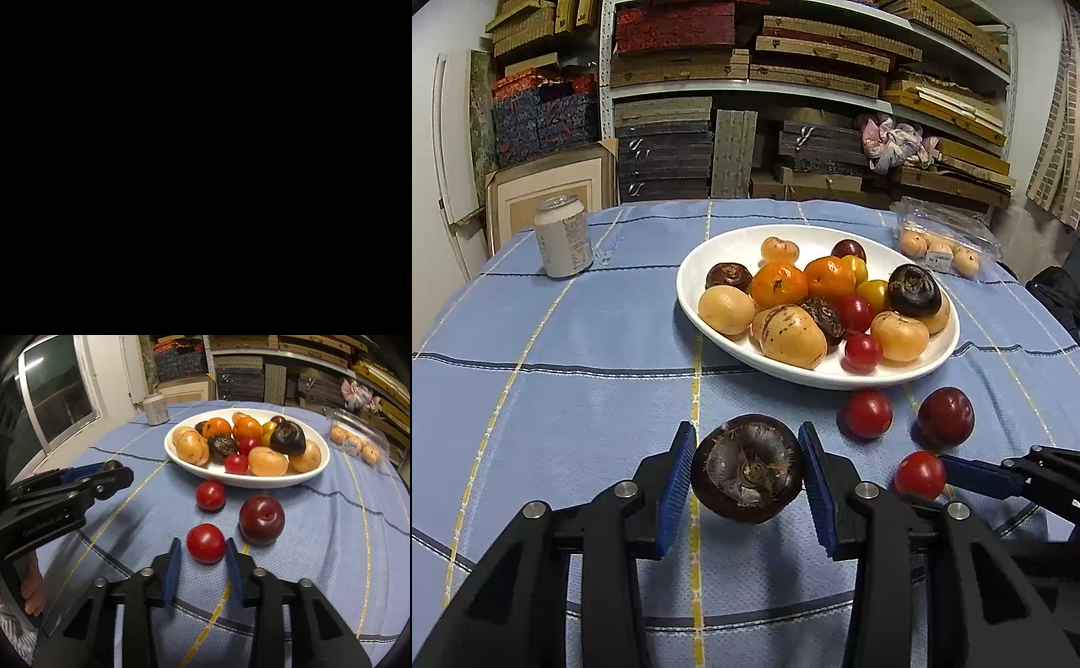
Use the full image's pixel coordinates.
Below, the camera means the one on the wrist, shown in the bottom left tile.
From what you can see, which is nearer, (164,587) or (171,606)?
(164,587)

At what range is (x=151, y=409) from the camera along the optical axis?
354 mm

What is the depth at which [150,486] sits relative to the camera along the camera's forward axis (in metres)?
0.208

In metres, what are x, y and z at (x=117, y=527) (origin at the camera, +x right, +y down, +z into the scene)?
(-0.103, 0.028, 0.168)

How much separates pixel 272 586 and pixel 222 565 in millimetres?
64

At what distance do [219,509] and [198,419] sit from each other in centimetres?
21.5

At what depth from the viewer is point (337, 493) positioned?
14.9 centimetres

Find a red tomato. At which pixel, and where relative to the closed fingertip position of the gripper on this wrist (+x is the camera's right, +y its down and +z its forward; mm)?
[206, 543], offset (2, -7, -15)

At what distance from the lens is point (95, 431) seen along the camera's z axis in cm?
99.9

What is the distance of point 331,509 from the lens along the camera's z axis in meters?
0.139

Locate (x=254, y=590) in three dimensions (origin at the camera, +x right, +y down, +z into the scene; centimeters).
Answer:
(2.6, 4.5, 6.9)

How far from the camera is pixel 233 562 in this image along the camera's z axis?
9.9 cm

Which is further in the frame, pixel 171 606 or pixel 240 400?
pixel 240 400

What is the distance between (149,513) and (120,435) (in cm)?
34.3

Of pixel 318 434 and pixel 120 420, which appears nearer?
pixel 318 434

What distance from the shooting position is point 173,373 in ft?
3.685

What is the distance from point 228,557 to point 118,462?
0.126 metres

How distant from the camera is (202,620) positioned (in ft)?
0.318
